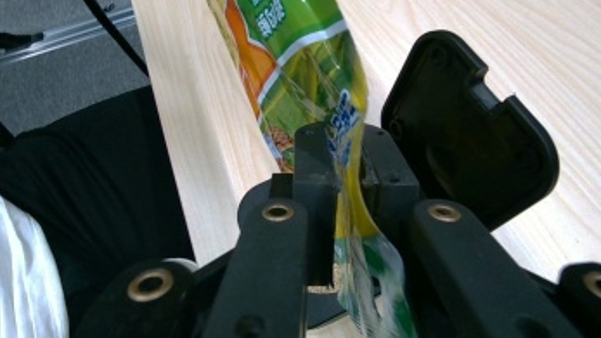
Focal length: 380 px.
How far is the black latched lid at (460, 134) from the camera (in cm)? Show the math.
True size ≈ 7.2 cm
Edge pixels: (402, 71), (527, 206)
Size in the image = √((527 − 402)² + (206 − 71)²) = 184 px
Depth = focal length × true size / size in the image = 380 × 7.2 / 184 = 14.9 cm
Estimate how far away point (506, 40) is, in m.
0.337
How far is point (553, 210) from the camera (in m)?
0.261
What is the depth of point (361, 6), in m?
0.371
